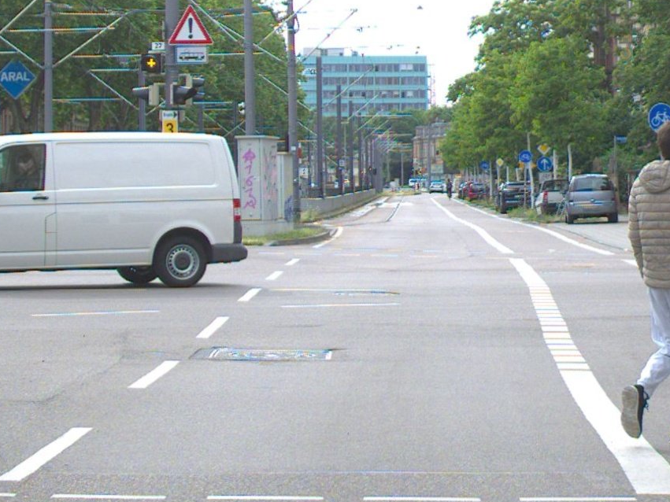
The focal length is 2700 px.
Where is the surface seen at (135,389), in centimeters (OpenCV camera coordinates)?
(-138, 95, 1868)

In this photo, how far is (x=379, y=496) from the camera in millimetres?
12368

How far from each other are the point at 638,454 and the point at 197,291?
18.1m

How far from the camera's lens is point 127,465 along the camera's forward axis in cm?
1385

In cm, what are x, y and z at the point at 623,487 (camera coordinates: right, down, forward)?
(137, 112, 1281)

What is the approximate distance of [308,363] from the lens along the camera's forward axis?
21.8 m

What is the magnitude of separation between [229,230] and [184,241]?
2.53 feet

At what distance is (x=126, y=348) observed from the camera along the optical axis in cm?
2302

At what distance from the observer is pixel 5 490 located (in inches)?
495

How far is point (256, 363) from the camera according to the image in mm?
21683

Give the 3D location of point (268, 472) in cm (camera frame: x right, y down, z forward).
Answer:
(-33, 109, 1347)

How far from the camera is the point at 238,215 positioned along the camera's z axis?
112 ft

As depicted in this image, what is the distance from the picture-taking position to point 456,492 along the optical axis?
41.5ft

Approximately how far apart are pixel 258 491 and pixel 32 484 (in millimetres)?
1118

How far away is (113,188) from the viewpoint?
33.7 m
